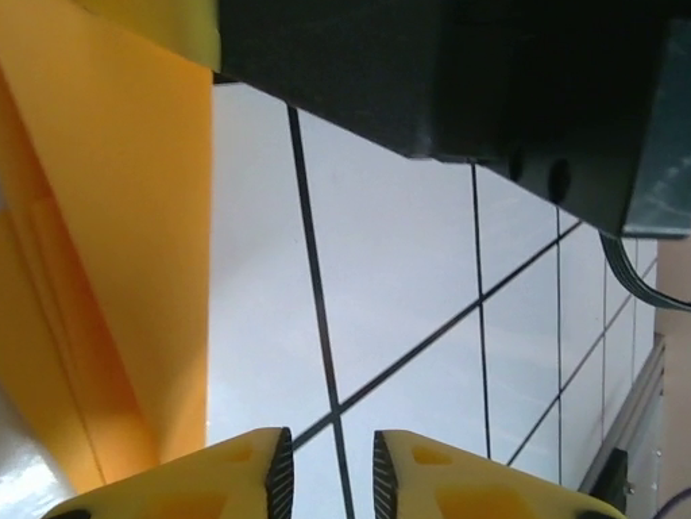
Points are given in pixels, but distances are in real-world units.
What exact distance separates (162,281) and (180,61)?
4.7 centimetres

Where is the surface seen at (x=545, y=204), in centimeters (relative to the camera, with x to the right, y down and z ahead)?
(10.7, -2.9, 29.0)

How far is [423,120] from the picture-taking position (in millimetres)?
76

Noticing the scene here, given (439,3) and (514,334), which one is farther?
(514,334)

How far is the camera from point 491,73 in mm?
75

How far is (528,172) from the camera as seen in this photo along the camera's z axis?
78mm

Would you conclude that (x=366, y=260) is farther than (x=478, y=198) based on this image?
No

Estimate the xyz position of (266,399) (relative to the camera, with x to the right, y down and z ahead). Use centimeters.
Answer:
(-2.1, 3.7, 14.1)

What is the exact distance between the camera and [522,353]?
282 mm

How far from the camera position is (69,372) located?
0.326 ft

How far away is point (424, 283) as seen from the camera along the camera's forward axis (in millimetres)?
199

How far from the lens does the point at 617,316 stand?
17.23 inches

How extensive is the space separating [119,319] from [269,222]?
0.046 m

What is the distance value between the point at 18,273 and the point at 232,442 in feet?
0.160

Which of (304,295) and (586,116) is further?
(304,295)

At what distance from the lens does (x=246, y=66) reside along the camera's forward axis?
0.247 feet
